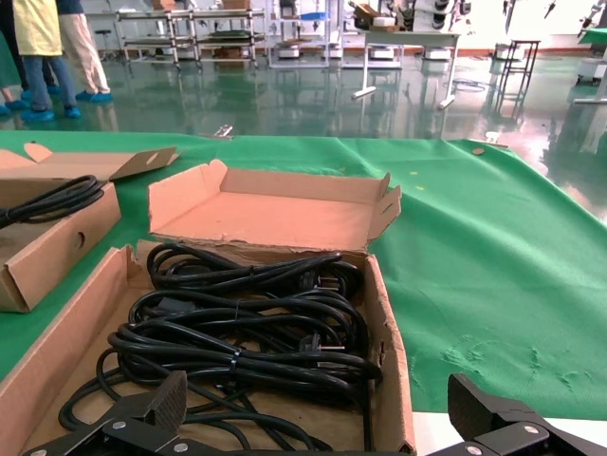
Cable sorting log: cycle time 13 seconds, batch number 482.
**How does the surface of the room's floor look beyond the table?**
It is a smooth, glossy green that reflects the light and furniture.

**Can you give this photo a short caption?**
Open cardboard box of black power cables

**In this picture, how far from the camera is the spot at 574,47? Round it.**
186 inches

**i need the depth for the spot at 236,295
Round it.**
13 inches

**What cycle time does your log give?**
13 seconds

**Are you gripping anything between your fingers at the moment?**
No, your fingers are open with nothing held between them.

